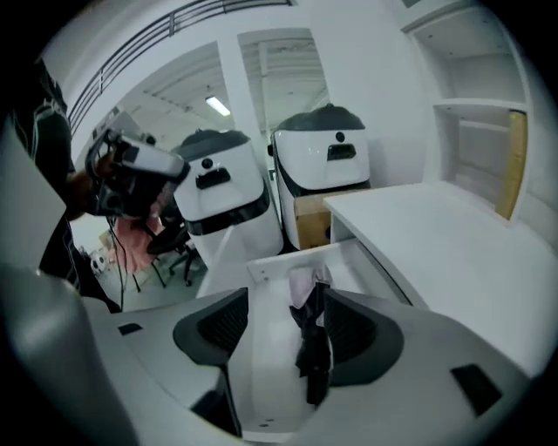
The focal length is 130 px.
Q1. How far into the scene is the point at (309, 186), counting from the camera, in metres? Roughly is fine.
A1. 0.68

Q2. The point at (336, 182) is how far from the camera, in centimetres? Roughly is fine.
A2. 67

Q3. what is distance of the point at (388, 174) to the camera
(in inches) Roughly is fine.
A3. 28

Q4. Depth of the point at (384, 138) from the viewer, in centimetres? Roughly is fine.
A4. 63

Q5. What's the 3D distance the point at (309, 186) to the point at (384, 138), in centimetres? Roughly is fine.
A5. 63

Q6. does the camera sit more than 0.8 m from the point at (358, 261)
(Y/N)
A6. N

